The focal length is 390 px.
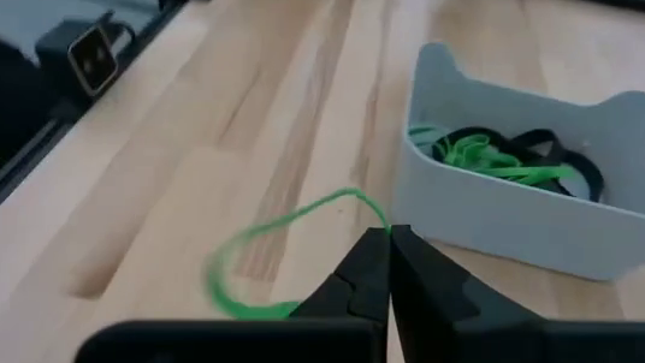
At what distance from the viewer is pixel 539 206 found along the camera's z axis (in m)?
0.21

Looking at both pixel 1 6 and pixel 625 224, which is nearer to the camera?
pixel 625 224

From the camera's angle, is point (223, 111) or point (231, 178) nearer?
point (231, 178)

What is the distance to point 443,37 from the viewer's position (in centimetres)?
45.5

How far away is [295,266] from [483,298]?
19.9 cm

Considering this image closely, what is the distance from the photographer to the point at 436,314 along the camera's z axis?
61mm

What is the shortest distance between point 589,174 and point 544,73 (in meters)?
0.17

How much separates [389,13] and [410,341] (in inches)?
18.63

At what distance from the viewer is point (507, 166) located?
0.905ft

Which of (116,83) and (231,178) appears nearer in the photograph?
(231,178)

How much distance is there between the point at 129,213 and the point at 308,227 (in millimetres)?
119

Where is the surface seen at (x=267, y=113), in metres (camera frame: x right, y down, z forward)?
(-0.047, -0.059, 0.340)

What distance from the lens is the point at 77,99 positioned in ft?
1.04

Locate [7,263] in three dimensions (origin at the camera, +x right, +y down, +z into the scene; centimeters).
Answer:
(-18.3, 4.8, 23.9)

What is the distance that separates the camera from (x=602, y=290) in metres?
0.26

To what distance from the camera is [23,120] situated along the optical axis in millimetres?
315

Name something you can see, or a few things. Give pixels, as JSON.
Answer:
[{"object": "light-green rubber band", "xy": [288, 250]}]

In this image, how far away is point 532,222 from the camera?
227 mm
